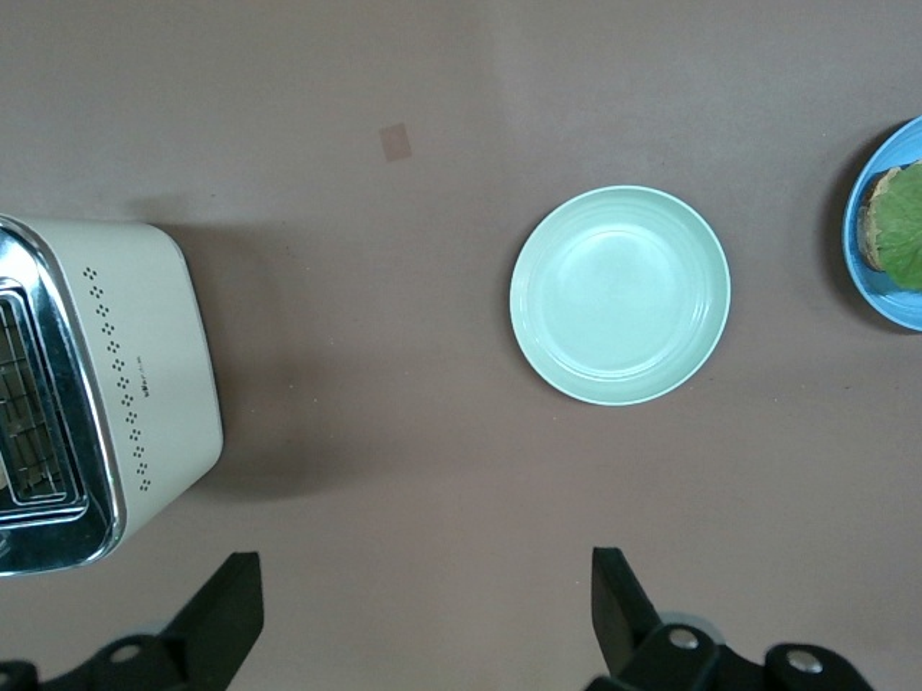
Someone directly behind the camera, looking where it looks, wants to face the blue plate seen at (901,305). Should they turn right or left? Right
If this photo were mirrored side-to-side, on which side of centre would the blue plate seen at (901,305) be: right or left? Left
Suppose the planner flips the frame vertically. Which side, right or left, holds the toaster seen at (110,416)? Left
